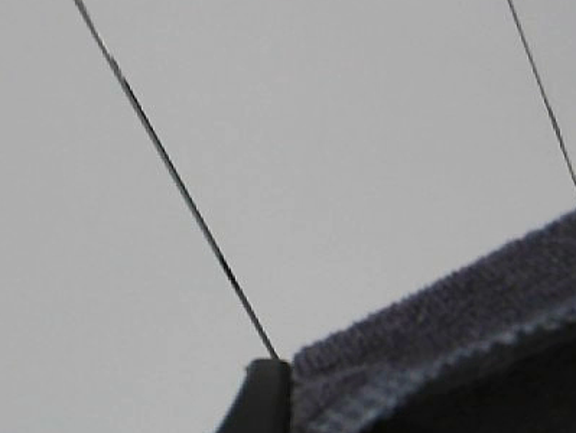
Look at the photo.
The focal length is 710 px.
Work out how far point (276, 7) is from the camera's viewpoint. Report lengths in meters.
0.743 meters.
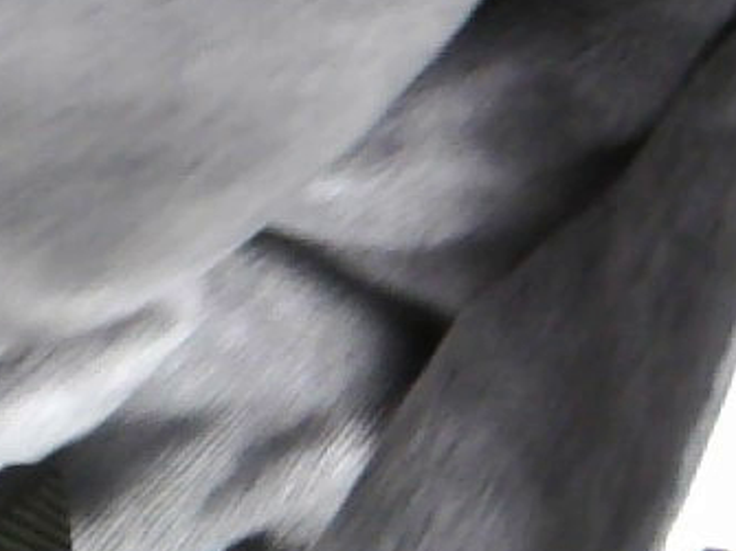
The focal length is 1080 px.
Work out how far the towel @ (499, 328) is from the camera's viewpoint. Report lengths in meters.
0.142 meters.
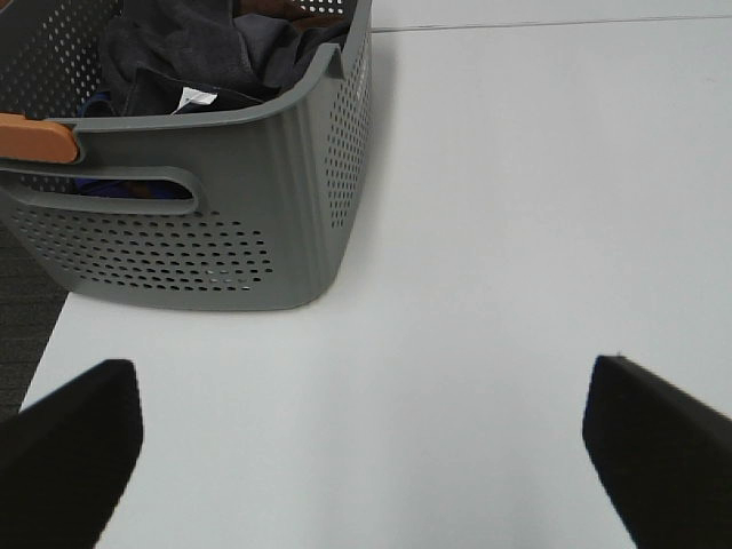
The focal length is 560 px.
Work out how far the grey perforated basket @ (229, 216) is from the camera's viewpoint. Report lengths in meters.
0.340 meters.
